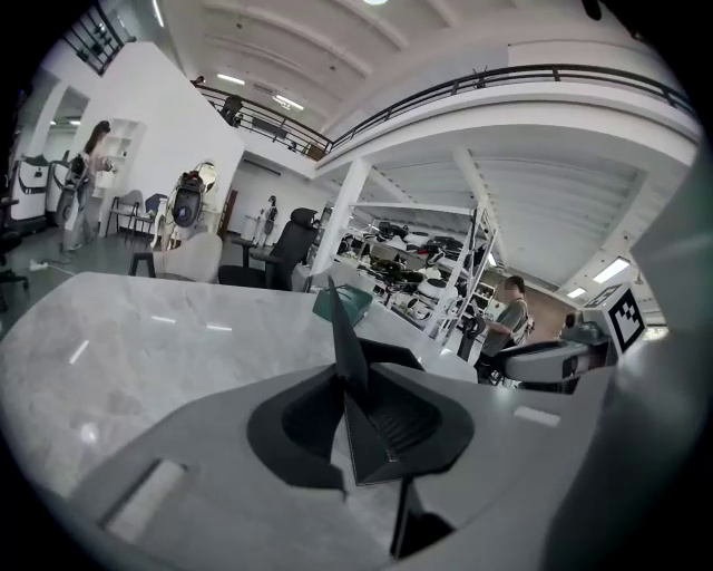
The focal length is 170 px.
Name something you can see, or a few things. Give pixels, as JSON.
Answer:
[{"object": "thin dark sheet", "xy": [348, 340]}]

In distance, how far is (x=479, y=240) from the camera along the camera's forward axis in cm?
150.8

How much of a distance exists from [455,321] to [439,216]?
106.1cm

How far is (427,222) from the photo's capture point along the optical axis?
1.846 meters

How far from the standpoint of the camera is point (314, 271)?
9.364 ft

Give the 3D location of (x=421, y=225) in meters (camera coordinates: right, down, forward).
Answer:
(0.904, -0.748, 2.112)

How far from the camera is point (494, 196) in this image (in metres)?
2.040

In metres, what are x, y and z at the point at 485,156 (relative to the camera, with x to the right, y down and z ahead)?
(1.565, -1.495, 1.429)

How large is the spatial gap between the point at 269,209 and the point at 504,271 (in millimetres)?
7449

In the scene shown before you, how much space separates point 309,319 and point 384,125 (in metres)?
2.692

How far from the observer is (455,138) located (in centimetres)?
120.7

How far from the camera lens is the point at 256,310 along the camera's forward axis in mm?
415

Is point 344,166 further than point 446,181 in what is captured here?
Yes

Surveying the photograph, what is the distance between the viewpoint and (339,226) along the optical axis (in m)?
2.627

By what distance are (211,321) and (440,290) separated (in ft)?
4.664

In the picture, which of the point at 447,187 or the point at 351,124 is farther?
the point at 351,124

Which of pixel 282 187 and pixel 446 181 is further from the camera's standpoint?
pixel 282 187

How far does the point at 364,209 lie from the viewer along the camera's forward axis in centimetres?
242.2
